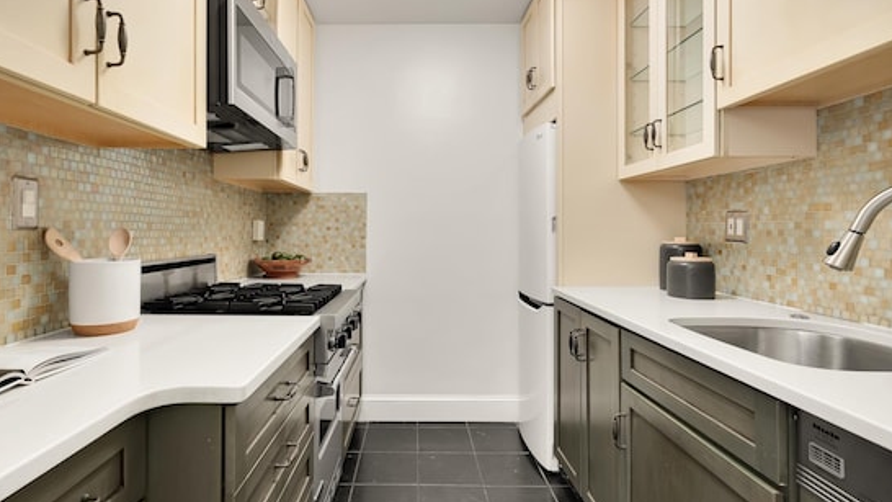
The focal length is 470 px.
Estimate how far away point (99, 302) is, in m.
1.153
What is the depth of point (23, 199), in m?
1.112
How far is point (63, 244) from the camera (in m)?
1.175
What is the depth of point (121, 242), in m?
1.382
